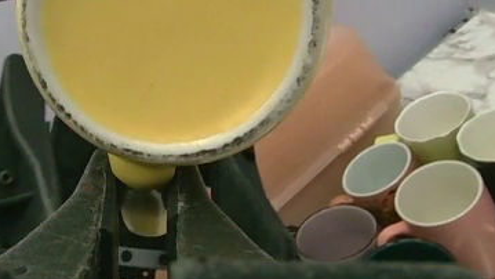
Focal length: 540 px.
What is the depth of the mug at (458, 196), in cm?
52.7
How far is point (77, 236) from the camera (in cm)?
8.8
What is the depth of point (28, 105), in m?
0.25
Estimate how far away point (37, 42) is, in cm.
9.9
